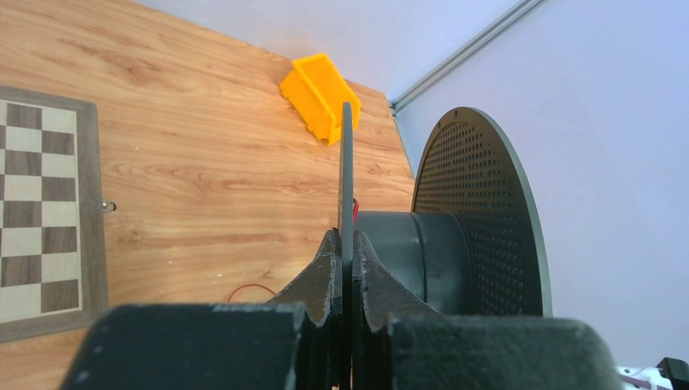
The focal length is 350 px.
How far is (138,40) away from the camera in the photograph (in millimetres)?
578

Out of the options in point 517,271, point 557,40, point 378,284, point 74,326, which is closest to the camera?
point 378,284

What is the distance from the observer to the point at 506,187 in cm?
13.5

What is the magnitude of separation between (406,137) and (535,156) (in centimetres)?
39.0

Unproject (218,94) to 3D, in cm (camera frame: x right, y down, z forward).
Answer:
(-24.4, -19.0, 64.3)

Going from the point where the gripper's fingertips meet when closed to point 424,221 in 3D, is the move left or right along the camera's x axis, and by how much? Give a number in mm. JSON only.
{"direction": "right", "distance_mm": 39}

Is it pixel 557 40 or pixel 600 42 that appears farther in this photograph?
pixel 557 40

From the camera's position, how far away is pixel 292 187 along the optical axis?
670 millimetres

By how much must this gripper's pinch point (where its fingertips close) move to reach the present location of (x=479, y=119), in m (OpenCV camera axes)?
(0.060, -0.053, 0.009)

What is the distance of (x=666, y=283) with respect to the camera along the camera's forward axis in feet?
2.14

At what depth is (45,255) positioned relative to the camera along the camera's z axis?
14.55 inches

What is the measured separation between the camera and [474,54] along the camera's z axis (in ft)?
3.11

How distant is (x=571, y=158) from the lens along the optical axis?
774 millimetres

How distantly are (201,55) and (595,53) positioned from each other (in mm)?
813

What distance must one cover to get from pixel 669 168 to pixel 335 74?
0.69 m

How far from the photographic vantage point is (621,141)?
2.328 ft

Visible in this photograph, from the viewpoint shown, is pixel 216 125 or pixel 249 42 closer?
pixel 216 125

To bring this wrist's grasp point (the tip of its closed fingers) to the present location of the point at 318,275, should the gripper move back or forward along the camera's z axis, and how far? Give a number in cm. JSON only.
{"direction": "back", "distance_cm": 5.3}

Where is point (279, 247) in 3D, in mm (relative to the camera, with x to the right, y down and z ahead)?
(-122, 84, 597)

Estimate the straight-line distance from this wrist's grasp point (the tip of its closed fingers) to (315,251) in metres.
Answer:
0.51

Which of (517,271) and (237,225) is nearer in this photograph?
(517,271)

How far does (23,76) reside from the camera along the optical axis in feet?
1.46

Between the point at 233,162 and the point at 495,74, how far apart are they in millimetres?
700

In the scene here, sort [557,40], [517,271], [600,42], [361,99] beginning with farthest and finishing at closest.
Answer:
1. [361,99]
2. [557,40]
3. [600,42]
4. [517,271]

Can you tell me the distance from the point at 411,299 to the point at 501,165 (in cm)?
8.1

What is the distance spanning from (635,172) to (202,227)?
812 millimetres

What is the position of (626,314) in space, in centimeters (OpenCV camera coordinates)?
(55.1, 23.4, 69.6)
